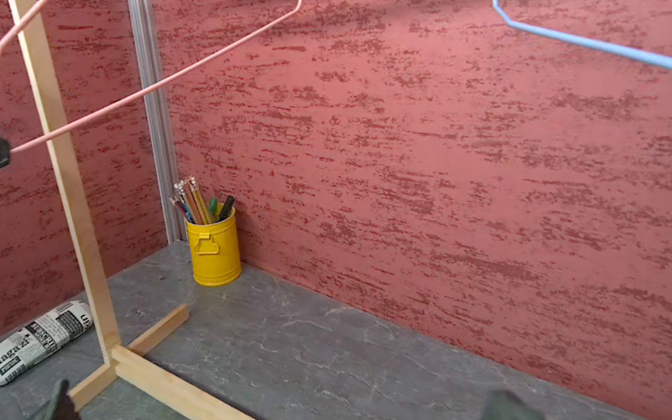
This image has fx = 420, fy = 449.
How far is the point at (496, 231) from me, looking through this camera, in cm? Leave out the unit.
54.9
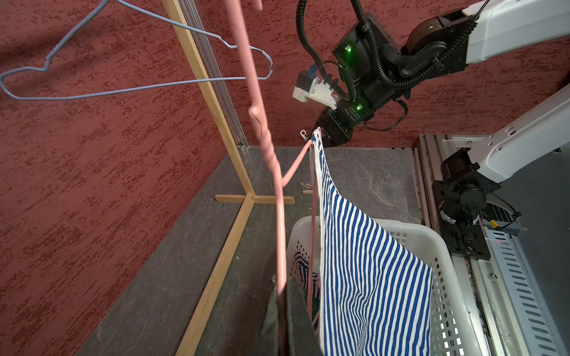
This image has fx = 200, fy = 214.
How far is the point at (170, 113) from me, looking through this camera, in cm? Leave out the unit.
63.0
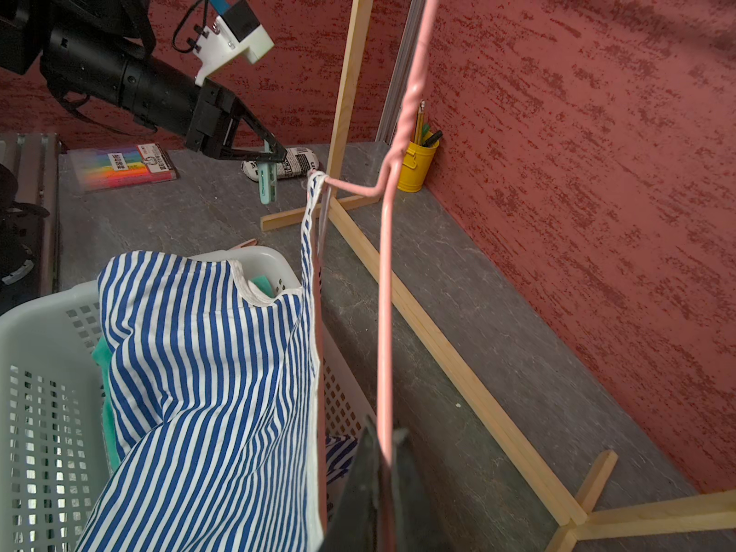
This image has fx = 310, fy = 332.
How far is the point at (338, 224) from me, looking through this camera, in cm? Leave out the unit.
60.3
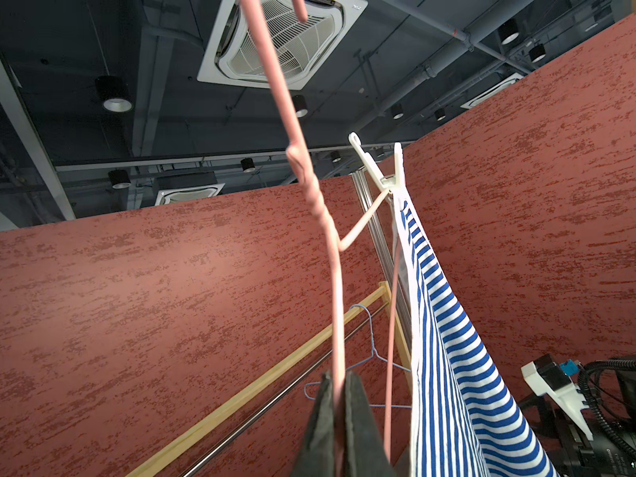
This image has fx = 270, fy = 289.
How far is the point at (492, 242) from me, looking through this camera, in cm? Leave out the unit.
73.2
